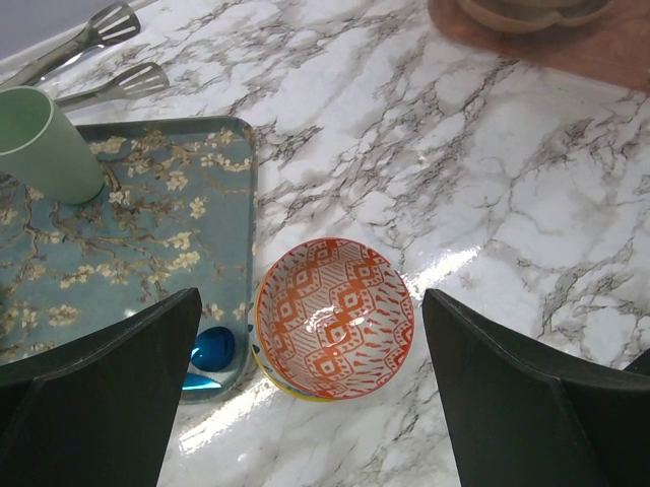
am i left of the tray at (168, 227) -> No.
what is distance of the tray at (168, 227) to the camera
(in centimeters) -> 41.7 centimeters.
